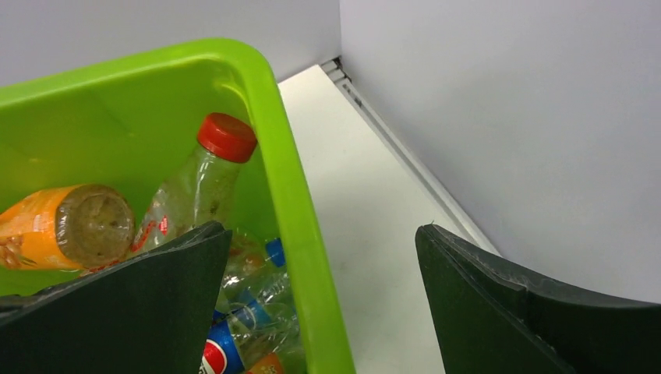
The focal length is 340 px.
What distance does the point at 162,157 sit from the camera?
27.1 centimetres

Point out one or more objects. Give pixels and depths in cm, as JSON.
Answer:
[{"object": "red-capped bottle", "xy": [194, 187], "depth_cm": 24.0}]

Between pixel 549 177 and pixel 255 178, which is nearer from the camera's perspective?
pixel 255 178

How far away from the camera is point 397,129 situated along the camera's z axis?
2.171 ft

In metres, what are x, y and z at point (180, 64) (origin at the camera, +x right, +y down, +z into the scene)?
(-0.092, -0.076, 0.209)

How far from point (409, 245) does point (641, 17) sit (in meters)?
0.372

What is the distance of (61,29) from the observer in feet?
1.391

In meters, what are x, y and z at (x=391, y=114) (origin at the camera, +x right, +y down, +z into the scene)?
(0.123, -0.140, 0.653)

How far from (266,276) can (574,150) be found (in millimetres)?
357

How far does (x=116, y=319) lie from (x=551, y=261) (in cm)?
53.8

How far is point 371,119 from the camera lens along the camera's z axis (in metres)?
0.668

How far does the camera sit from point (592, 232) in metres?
0.382

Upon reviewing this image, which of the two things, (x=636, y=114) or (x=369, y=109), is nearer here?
(x=636, y=114)

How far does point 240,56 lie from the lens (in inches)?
8.13

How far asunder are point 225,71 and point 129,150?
0.109 meters

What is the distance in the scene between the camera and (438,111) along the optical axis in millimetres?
522

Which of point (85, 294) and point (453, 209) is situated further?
point (453, 209)

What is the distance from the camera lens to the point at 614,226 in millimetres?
352
